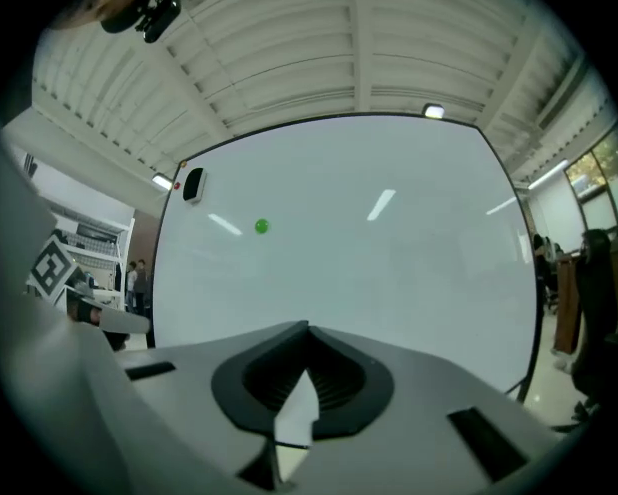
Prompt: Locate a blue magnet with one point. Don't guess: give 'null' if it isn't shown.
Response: null

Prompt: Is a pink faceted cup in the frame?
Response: nope

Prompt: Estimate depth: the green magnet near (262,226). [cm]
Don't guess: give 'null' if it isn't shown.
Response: 32.0 cm

